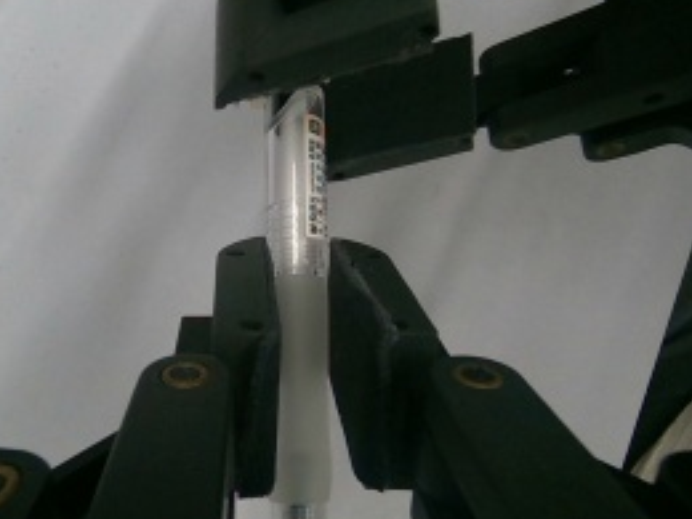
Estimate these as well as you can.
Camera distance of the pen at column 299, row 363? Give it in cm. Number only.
9.8

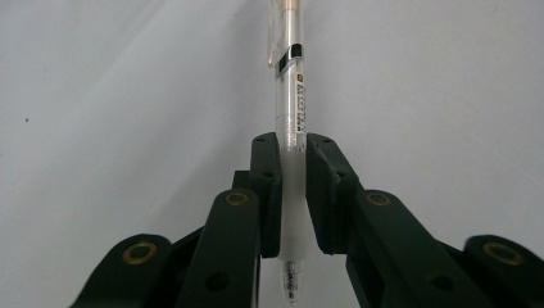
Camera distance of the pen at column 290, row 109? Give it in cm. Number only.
9.9

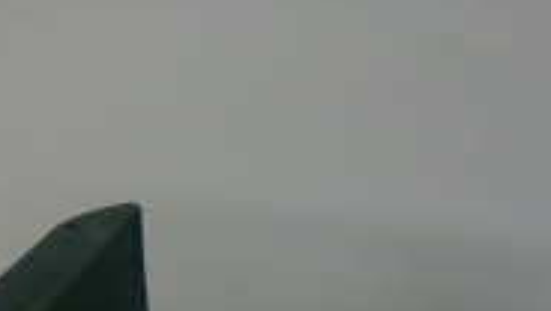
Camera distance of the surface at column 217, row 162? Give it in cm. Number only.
19.7

